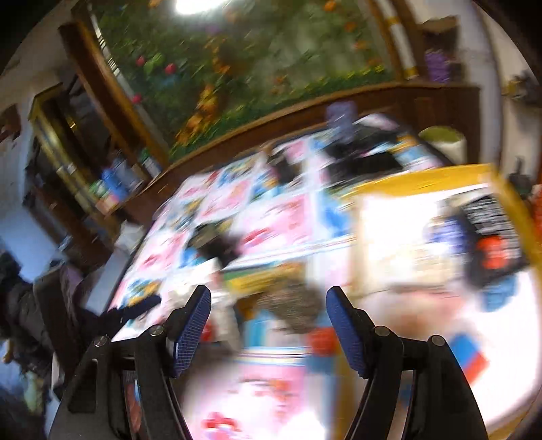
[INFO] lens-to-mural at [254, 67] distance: 39 in.
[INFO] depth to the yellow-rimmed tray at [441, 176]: 8 in.
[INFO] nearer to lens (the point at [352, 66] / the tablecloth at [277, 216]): The tablecloth at [277, 216].
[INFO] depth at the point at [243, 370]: 8 in.
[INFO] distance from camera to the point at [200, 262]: 15 in.
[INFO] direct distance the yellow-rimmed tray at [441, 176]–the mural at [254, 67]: 51 in.
